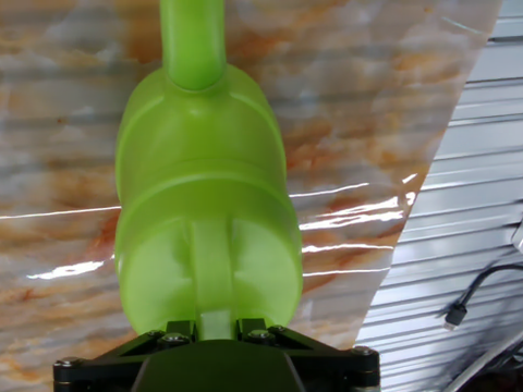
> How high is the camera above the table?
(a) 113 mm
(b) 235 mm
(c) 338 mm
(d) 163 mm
(c) 338 mm
